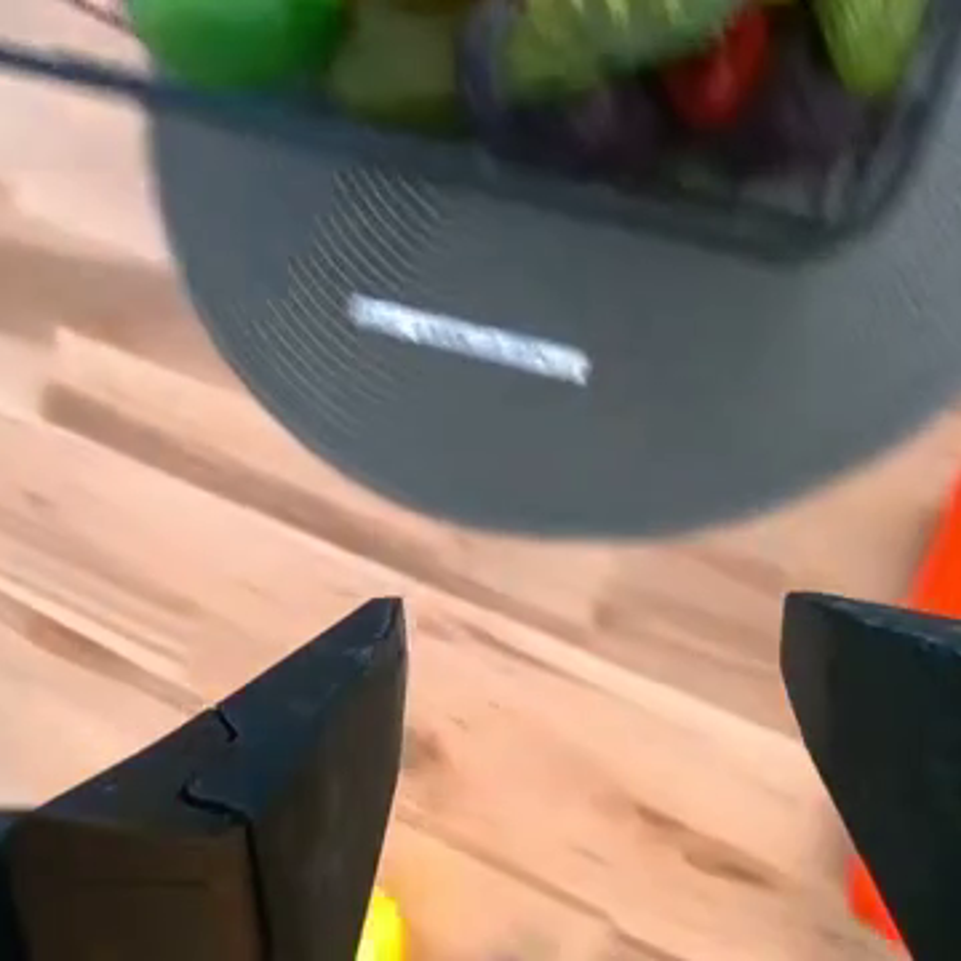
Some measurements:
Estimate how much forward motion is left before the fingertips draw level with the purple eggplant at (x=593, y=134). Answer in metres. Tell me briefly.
The purple eggplant at (x=593, y=134) is 0.161 m ahead.
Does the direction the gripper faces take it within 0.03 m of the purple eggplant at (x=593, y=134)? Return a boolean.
false
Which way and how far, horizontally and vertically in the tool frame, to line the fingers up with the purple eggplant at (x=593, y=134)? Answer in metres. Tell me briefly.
Move the gripper 0.010 m right and 0.062 m up.
